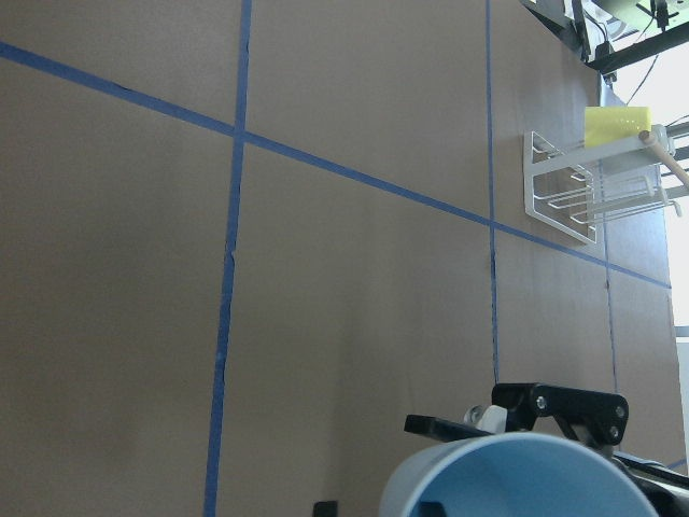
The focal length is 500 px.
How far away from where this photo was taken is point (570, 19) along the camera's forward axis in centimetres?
111.7

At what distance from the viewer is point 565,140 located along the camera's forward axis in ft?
2.906

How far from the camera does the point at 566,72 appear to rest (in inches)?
36.46

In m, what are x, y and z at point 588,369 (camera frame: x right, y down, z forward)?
(0.408, 0.182, 0.839)

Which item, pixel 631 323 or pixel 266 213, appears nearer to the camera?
pixel 266 213

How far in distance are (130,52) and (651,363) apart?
1125 millimetres

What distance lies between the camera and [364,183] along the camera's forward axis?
52.1cm

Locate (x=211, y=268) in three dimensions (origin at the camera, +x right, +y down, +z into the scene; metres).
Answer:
(-0.104, 0.006, 0.391)

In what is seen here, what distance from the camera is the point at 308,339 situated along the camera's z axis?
0.448m

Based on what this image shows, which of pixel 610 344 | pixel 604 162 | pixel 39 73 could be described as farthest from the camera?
pixel 610 344

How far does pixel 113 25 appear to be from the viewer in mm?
361

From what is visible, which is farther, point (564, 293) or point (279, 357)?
point (564, 293)

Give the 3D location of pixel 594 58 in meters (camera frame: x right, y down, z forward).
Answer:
(0.625, -0.508, 1.251)

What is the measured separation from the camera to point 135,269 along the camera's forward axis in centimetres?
35.2

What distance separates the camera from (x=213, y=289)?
39.0 cm

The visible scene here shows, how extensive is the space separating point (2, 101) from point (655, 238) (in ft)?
4.193

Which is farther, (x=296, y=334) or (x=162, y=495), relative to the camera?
(x=296, y=334)

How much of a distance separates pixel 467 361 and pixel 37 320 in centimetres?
46.1

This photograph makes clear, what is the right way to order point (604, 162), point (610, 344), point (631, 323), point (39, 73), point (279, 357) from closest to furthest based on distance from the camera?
point (39, 73), point (279, 357), point (604, 162), point (610, 344), point (631, 323)

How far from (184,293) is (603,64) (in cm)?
113.6

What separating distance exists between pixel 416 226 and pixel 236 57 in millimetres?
262

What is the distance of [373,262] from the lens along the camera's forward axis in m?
0.516
